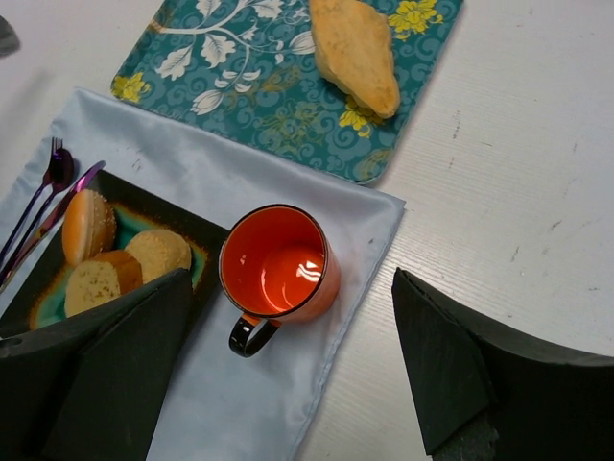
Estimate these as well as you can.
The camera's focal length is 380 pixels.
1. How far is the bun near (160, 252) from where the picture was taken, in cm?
About 35.5 centimetres.
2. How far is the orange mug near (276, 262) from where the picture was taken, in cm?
About 36.2 centimetres.
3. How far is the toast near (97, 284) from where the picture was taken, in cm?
About 34.3 centimetres.
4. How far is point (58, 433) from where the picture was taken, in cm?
About 7.0 centimetres.
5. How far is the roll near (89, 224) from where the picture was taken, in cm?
About 37.5 centimetres.
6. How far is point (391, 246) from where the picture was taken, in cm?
About 35.4 centimetres.
